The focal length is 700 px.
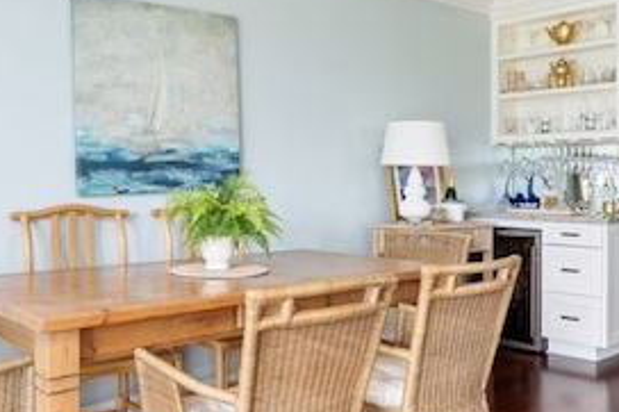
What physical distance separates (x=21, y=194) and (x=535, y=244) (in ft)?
10.5

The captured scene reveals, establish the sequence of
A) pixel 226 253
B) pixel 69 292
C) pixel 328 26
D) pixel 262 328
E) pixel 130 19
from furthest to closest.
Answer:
pixel 328 26, pixel 130 19, pixel 226 253, pixel 69 292, pixel 262 328

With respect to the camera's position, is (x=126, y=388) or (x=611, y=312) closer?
(x=126, y=388)

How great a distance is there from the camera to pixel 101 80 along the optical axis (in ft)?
10.1

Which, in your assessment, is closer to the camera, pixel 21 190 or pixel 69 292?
pixel 69 292

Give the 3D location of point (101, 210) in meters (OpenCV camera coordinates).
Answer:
(-0.94, 0.02, 3.04)

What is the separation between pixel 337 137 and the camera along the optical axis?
4268 millimetres

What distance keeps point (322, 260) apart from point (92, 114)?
1232mm

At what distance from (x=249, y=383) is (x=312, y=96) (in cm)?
265

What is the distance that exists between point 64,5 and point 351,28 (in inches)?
76.1

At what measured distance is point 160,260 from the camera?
3.28 metres

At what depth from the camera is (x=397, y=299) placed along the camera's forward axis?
2870 mm

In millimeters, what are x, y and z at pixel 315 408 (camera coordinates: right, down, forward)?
(7, 538, 1881)

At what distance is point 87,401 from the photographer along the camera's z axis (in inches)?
122

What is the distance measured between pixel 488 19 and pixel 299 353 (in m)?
4.38

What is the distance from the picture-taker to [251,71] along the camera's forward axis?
12.3ft

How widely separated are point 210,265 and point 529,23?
12.3 feet

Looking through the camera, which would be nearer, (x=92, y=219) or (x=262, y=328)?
(x=262, y=328)

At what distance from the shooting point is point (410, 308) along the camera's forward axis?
2.81 metres

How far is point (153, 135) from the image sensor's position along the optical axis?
328cm

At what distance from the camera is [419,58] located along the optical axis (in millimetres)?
4866

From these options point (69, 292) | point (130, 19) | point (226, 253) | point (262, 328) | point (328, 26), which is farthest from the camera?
point (328, 26)

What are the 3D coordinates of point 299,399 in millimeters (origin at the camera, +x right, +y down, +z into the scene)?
(-35, 501, 1831)
